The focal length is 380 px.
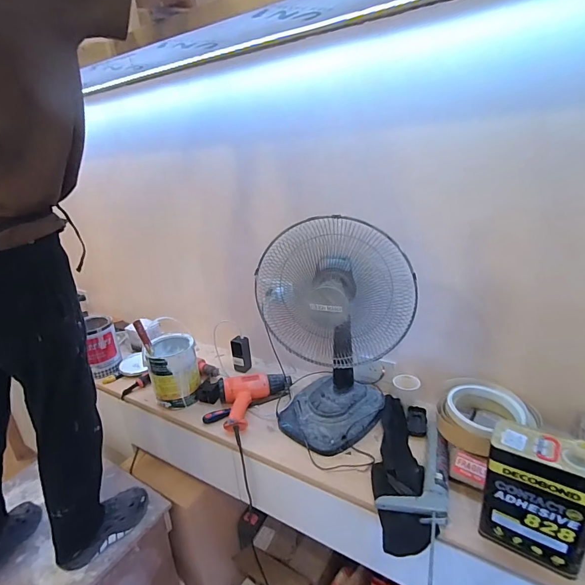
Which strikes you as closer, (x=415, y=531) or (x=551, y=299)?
(x=415, y=531)

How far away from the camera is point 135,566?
1.077 meters

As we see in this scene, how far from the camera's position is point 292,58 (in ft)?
3.389

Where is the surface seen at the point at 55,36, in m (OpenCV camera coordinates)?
(-0.405, -0.438, 0.616)

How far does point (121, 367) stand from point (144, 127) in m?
0.906

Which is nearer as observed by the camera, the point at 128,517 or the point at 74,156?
the point at 74,156

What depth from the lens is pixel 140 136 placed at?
4.472ft

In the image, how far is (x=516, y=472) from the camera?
711mm

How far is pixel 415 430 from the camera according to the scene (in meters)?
1.089

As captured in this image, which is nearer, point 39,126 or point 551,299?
point 39,126

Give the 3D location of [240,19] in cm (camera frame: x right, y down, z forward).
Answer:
(-12.0, -61.8, 84.2)

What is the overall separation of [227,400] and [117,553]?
508 mm

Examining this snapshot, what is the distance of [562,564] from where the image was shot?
28.27 inches

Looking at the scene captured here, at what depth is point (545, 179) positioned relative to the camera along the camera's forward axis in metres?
1.008

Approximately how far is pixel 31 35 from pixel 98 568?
48.83 inches

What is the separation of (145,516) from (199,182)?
3.657 feet

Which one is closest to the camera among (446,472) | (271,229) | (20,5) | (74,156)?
(20,5)

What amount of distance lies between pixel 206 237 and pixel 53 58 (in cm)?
84.2

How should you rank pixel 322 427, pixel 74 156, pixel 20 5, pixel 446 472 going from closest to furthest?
pixel 20 5, pixel 74 156, pixel 446 472, pixel 322 427

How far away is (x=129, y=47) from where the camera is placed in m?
0.931

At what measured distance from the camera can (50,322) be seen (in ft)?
2.476

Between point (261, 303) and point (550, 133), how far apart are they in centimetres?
81.7

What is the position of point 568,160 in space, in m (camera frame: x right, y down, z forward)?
(0.659, -0.318, 0.941)
